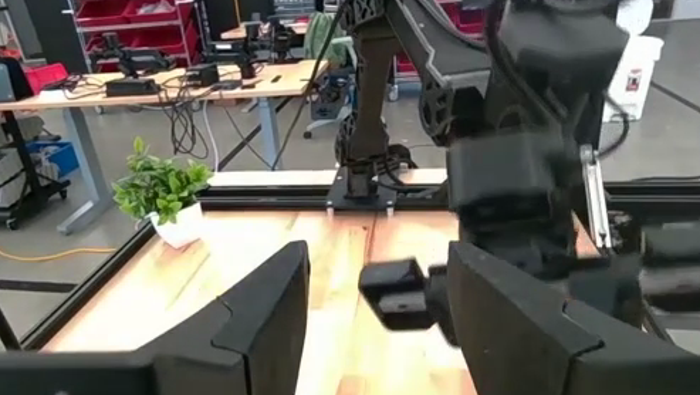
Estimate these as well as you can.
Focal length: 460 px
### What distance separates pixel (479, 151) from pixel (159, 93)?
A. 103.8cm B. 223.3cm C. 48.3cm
B

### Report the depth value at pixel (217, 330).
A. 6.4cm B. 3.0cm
A

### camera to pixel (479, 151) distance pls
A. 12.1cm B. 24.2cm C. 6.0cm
B

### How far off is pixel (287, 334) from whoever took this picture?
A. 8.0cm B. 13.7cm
A

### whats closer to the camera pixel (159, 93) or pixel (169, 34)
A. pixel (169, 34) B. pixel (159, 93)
B

